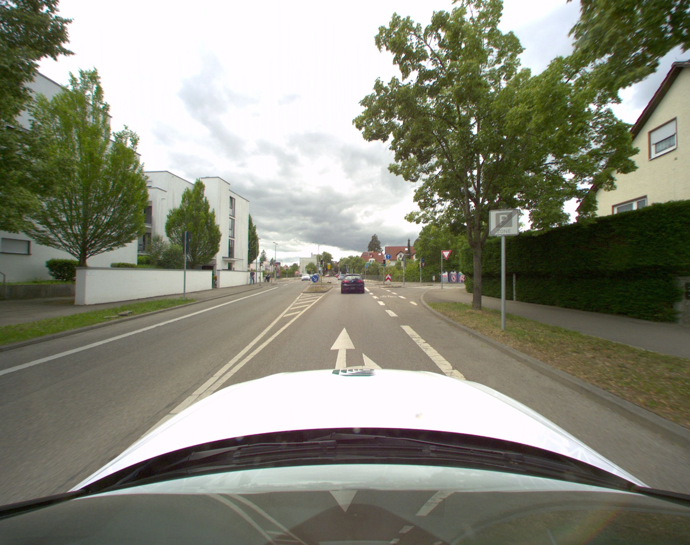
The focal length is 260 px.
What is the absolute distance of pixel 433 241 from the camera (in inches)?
1454

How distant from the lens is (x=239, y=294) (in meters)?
18.9

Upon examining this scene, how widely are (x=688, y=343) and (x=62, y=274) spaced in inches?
918

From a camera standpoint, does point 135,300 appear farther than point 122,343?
Yes

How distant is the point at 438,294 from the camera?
15.7 m

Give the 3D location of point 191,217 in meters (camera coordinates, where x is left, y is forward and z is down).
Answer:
(14.23, 23.13, -4.69)

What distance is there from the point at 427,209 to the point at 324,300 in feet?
22.4

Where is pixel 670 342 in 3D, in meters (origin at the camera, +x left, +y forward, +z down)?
(-6.05, 4.87, 1.33)

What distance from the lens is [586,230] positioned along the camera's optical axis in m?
8.08

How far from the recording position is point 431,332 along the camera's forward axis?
6.39m

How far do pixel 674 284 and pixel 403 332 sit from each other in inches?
263

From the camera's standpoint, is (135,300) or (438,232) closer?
(438,232)

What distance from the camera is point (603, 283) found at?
7.89m

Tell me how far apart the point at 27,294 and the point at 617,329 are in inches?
868

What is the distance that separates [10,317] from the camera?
27.4 ft

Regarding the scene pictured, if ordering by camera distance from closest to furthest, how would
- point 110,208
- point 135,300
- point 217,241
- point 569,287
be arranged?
1. point 569,287
2. point 110,208
3. point 135,300
4. point 217,241

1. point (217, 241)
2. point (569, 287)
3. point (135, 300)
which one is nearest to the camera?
point (569, 287)

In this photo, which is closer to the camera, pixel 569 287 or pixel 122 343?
pixel 122 343

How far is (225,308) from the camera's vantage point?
11.6 metres

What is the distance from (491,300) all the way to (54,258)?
2349 centimetres

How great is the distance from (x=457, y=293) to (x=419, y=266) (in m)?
22.6

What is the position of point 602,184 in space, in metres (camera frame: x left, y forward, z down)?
(-7.12, 7.29, -2.41)

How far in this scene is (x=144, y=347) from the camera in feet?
18.2
